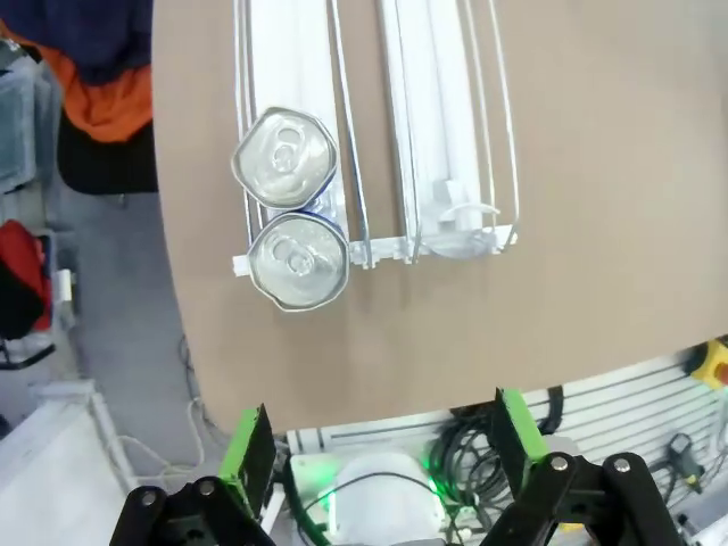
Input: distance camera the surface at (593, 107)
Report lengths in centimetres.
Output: 33.6 centimetres or so.
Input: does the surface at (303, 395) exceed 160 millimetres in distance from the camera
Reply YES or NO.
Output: YES.
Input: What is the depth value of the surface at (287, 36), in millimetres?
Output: It's about 296 millimetres away.
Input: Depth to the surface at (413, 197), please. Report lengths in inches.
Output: The surface at (413, 197) sits about 13.1 inches away.
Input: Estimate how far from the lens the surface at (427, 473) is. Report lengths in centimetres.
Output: The depth is 54.0 centimetres.
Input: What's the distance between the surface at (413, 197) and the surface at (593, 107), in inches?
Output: About 8.3 inches, straight-line.
